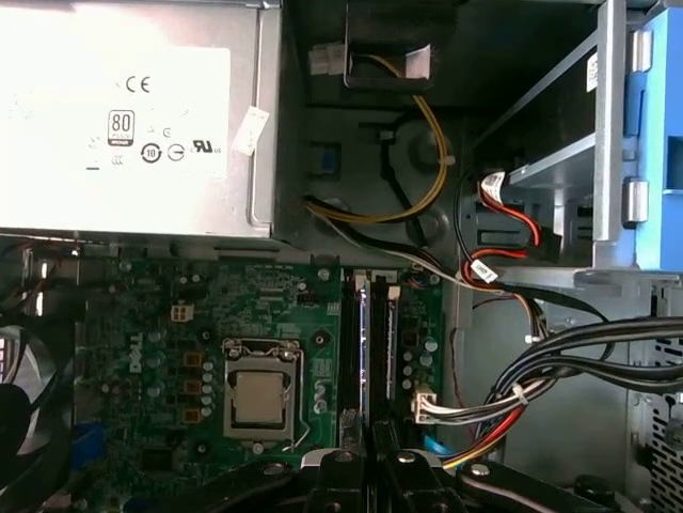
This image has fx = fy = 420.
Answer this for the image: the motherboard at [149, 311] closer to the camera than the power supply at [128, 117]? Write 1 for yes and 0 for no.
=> 0
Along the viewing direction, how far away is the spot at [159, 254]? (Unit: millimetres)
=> 286 mm.
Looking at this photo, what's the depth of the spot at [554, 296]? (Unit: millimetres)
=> 215 mm.
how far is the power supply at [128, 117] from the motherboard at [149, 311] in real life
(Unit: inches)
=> 6.7 in.
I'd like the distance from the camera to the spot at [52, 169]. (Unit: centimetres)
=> 13.8 cm.
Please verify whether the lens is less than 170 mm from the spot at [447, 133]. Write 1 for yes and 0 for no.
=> 0
